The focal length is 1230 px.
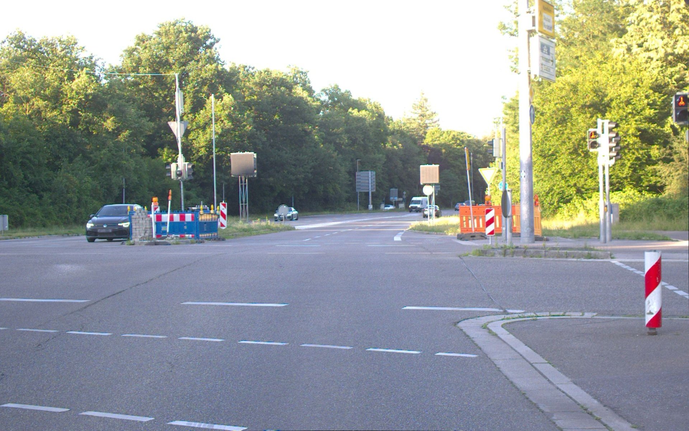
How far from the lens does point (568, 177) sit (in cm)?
6230

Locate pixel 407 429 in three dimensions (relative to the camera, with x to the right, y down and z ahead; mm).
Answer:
(416, 1385, 7873)

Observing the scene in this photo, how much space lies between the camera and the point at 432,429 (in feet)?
25.6

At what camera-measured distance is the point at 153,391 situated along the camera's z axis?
30.5 feet

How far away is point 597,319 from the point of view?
14049 mm

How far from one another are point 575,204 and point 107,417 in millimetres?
55299

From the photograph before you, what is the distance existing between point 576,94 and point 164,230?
29.7 meters

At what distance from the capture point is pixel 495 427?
26.0ft

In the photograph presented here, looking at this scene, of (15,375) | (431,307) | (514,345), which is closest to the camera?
(15,375)

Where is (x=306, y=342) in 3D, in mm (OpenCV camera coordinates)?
(-355, 1288, 12196)

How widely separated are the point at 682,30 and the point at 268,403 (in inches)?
2437

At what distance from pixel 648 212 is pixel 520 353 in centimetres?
4360

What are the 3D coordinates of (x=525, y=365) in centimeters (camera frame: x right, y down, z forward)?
(158, 132, 1058)

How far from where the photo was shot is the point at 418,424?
7953mm

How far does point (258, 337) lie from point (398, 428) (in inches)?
194

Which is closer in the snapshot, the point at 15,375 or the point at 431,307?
the point at 15,375

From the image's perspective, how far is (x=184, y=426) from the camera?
26.0 feet

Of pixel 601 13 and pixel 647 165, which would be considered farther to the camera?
pixel 601 13

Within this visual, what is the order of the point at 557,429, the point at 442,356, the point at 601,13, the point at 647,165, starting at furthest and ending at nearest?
the point at 601,13, the point at 647,165, the point at 442,356, the point at 557,429

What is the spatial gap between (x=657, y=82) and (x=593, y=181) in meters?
6.75

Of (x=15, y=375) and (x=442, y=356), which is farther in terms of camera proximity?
(x=442, y=356)

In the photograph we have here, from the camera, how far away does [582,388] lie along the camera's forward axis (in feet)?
31.1

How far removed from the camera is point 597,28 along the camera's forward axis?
79643 mm
